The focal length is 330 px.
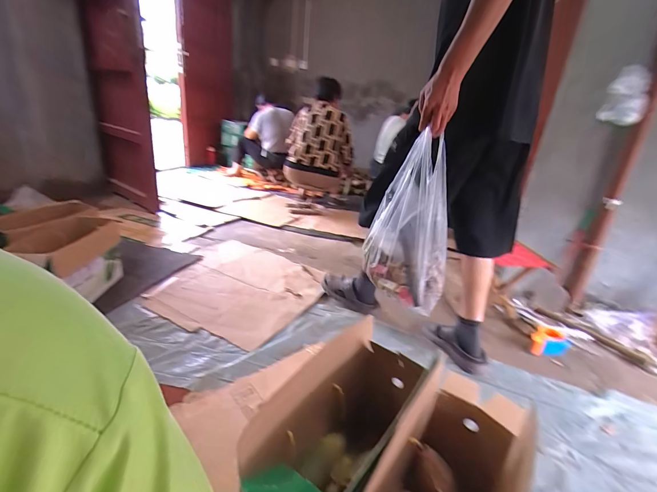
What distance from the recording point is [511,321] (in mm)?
1408

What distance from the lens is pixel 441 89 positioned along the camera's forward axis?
0.74 metres

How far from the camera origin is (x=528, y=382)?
1.07m

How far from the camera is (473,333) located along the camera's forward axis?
1.08m

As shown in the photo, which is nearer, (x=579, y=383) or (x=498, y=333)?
(x=579, y=383)

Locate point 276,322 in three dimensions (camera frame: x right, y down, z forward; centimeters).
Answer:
(-19.9, 29.6, 126.1)

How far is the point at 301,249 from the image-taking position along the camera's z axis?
2070 millimetres

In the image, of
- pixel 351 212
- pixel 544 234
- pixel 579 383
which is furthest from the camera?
pixel 351 212

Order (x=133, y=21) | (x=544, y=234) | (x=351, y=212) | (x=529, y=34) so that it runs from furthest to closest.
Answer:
(x=351, y=212) > (x=133, y=21) > (x=544, y=234) > (x=529, y=34)

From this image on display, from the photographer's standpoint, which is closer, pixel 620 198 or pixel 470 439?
pixel 470 439

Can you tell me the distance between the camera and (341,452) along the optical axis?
632 mm

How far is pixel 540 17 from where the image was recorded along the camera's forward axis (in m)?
0.77

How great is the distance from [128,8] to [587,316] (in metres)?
3.01

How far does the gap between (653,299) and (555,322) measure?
1.462ft

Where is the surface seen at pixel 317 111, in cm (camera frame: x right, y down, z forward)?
(-8.7, -111.1, 269.2)

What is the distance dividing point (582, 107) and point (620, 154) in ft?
0.78

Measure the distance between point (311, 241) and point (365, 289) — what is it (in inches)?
37.54

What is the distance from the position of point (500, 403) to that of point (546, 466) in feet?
1.20

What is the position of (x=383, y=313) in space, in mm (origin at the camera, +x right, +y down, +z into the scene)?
(240, 295, 1427)

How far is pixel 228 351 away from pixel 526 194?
1.38 meters

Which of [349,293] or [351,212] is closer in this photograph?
[349,293]

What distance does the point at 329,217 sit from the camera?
2742 mm

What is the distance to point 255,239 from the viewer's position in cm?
207.7
